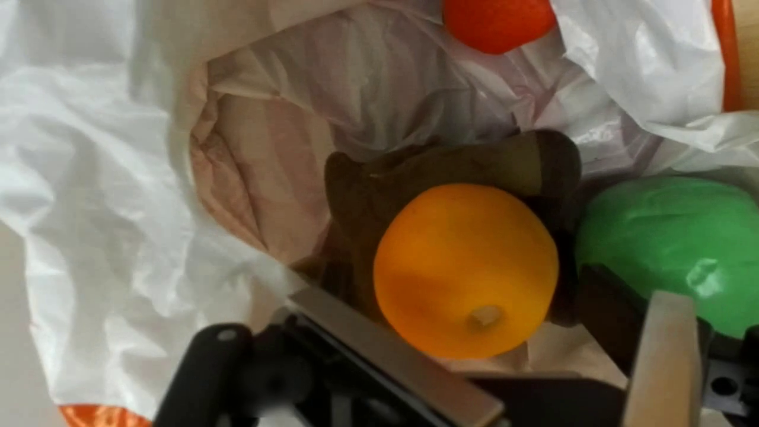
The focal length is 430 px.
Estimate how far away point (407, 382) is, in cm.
8.2
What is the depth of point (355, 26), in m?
0.21
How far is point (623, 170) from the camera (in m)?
0.21
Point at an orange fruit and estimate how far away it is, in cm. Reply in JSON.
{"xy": [467, 258], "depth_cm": 15.3}
